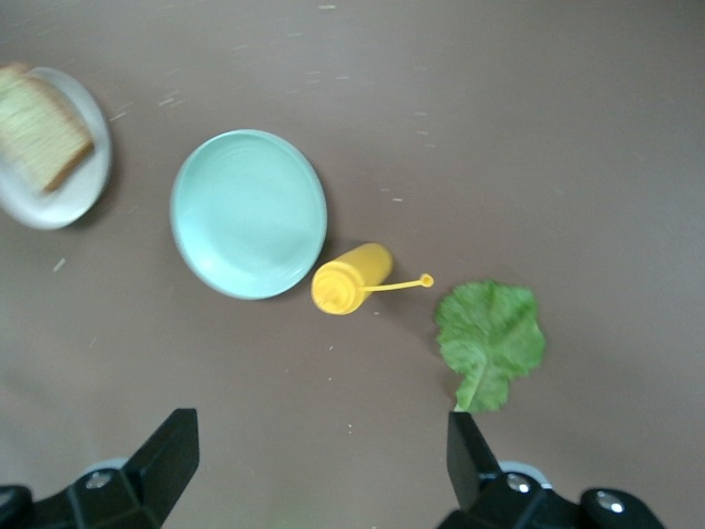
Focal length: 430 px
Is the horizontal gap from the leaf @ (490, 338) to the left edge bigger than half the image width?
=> yes
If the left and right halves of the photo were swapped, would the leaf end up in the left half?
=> yes
